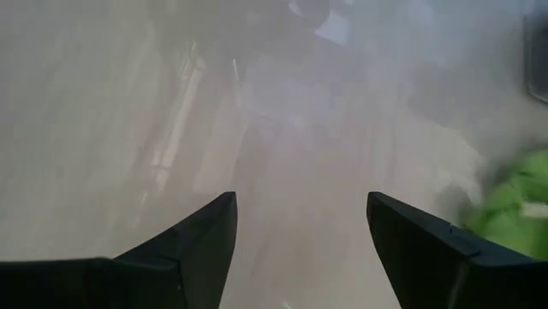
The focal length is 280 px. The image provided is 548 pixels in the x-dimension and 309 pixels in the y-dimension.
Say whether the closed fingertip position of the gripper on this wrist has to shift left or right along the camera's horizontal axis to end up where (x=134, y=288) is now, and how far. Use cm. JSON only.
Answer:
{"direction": "left", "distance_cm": 3.2}

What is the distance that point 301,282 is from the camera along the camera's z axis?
0.167m

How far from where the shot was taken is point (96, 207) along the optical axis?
14.5 cm

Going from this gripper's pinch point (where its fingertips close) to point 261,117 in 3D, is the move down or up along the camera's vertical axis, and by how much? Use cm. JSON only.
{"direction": "up", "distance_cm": 4.4}

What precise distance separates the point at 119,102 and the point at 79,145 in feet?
0.104

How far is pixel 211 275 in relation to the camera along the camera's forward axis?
0.076 meters

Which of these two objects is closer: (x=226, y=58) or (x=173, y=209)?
(x=173, y=209)

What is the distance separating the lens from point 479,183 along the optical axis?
22.2cm

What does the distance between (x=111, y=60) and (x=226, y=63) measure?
69 mm

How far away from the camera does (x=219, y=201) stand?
0.094 metres

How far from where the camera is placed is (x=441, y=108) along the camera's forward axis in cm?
22.9

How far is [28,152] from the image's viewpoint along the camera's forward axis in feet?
0.468

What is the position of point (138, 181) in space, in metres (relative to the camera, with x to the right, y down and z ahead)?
(-0.077, 0.014, 0.154)

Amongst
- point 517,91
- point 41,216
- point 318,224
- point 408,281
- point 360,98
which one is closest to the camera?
point 408,281

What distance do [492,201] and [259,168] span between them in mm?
161

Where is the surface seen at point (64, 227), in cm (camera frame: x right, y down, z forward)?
(-10.7, 3.6, 14.0)

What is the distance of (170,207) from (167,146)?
35 millimetres

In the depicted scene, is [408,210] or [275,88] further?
[275,88]

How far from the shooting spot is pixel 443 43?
0.815ft

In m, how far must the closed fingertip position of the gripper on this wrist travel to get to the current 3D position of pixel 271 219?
0.065

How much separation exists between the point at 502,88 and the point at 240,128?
250mm

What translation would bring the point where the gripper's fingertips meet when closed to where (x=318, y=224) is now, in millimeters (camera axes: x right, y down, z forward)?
(17, 25, 68)

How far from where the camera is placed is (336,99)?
0.202 meters

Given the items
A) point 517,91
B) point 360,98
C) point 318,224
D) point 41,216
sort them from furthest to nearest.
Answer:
point 517,91 > point 360,98 > point 318,224 > point 41,216

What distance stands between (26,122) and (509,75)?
0.379 m

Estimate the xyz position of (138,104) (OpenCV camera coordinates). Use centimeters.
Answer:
(-8.1, -3.0, 16.3)
